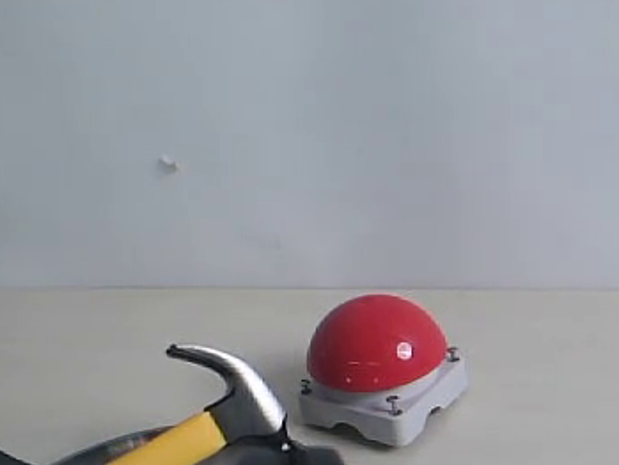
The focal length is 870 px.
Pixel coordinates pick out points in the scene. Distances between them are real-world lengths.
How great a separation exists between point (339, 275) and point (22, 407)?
0.907 feet

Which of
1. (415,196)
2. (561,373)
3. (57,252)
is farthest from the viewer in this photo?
(57,252)

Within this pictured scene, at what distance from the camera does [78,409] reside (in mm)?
642

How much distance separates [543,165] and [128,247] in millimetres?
376

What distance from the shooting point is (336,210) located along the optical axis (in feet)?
2.34

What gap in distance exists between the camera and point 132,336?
0.73m

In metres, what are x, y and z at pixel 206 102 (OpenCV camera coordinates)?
(-0.083, -0.104, 0.705)

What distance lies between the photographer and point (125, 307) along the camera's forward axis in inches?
30.97

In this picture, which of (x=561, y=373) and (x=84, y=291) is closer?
(x=561, y=373)

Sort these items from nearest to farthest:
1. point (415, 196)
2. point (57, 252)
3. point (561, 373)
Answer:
point (561, 373), point (415, 196), point (57, 252)

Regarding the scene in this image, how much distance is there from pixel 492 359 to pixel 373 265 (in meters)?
0.15

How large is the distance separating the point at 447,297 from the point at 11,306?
42.3 cm

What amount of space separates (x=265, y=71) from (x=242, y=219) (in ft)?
0.44

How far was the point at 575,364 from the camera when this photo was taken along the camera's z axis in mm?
581

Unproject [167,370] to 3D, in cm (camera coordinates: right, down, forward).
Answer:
(-11.0, 10.7, 67.0)

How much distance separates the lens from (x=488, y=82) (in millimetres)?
629

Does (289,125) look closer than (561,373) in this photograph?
No

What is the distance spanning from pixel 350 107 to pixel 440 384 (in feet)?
0.78

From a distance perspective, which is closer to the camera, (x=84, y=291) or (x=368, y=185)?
(x=368, y=185)

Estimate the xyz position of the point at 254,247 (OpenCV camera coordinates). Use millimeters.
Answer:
(-48, 13, 757)

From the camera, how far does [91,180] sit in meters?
0.78

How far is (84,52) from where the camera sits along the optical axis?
0.72 m

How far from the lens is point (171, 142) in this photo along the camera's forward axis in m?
0.73
